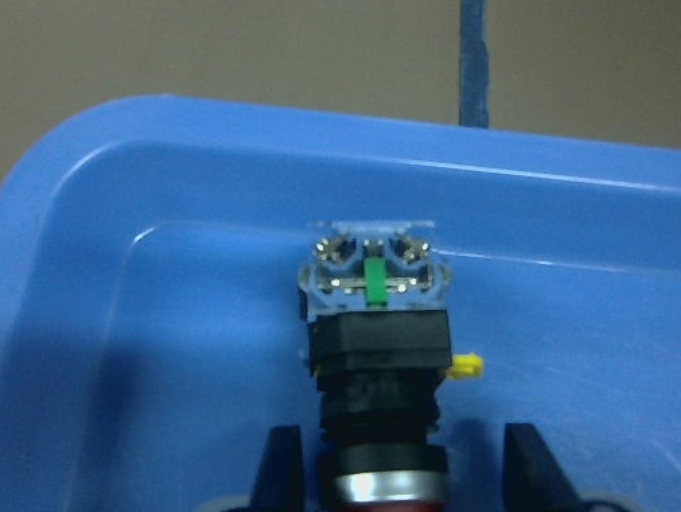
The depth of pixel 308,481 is 15.8cm.
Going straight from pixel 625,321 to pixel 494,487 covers 6.1cm.
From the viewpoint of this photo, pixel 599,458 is 16.4cm away.
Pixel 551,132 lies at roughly 20.2cm from the camera.
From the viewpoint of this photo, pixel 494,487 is 16.1cm away.
